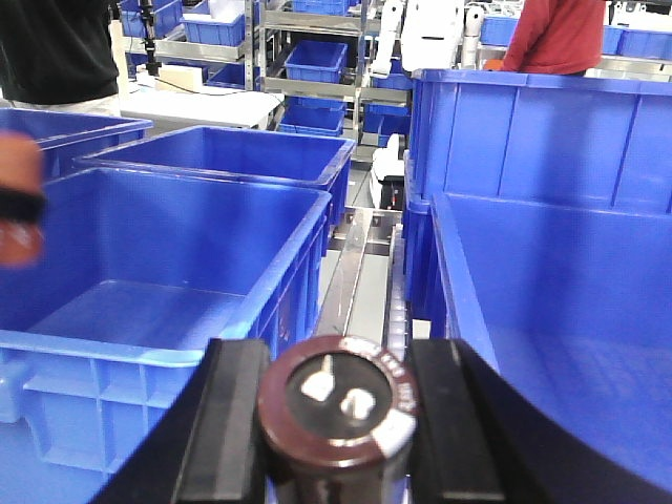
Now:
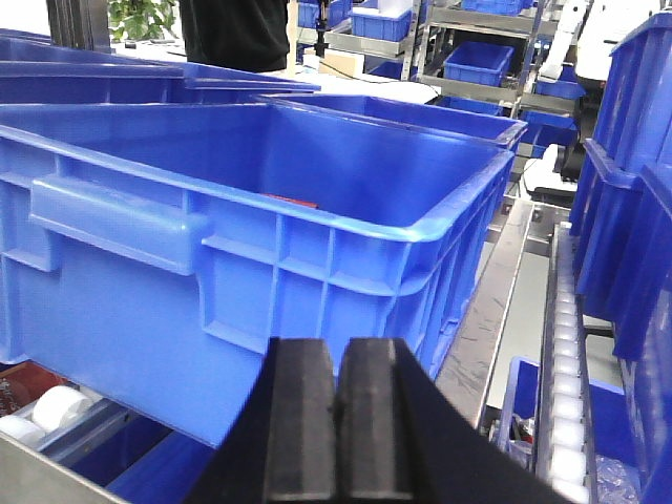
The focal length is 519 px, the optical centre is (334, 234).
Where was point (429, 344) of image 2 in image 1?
hidden
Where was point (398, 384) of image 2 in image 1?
on the gripper
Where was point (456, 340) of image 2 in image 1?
hidden
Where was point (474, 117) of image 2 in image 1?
[308, 139]
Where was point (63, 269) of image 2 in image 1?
out of view
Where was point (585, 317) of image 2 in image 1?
[413, 321]
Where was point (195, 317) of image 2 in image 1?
[32, 449]
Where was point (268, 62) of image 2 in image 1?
[96, 88]
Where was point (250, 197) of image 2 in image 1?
[63, 346]
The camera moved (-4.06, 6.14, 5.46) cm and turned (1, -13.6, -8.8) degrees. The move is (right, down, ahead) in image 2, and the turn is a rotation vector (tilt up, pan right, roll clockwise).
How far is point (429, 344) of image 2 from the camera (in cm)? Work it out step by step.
Match in image 1: hidden, so can't triangulate
Estimated depth ~ 36.0 cm
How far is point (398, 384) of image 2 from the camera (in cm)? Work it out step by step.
Match in image 1: it moves with the camera, so can't triangulate
Estimated depth ~ 9.3 cm
